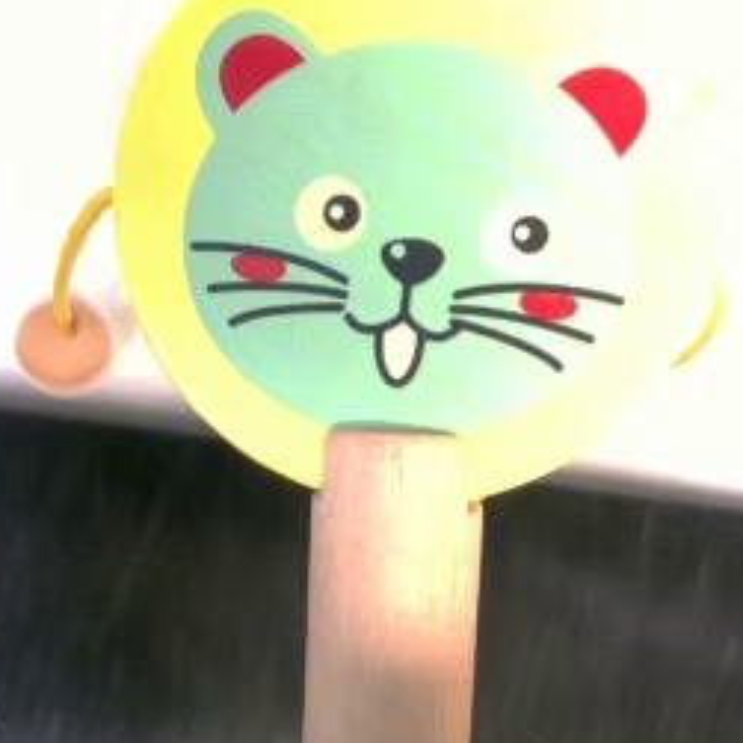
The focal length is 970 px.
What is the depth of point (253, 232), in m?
0.081
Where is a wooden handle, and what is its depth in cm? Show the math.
Position in the image: (395, 516)
Opposite edges: (302, 732), (470, 741)
Size in pixels = sqrt((470 - 302)^2 + (741 - 732)^2) = 168 px
Real size: about 1.5 cm
Depth = focal length * real size / size in pixels = 970 * 1.5 / 168 = 8.7 cm
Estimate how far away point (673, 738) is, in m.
0.251
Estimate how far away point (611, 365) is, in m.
0.083
